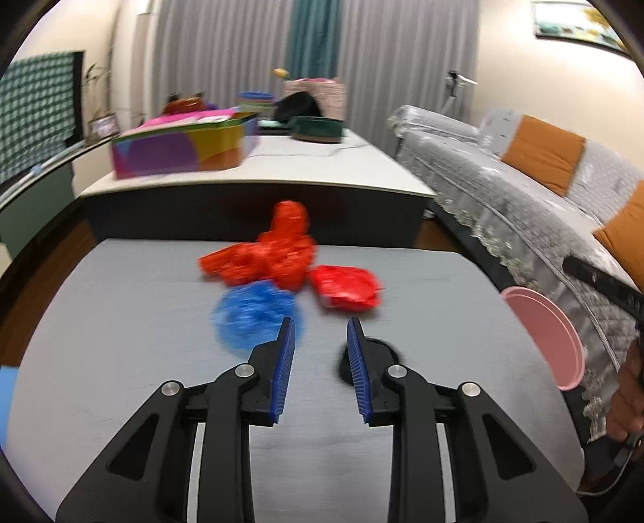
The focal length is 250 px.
How much more distant than the surface at [493, 226] is the surface at [472, 122]? I need it in mm.
993
Which one is less deep in the scene, the surface at [410, 371] or the surface at [222, 190]?
surface at [410, 371]
depth of the surface at [425, 118]
I need it in mm.
1416
For the surface at [374, 266] and the surface at [291, 206], which is farther from the camera?
surface at [374, 266]
The surface at [472, 122] is how far from the surface at [410, 371]? I need it in mm.
2559
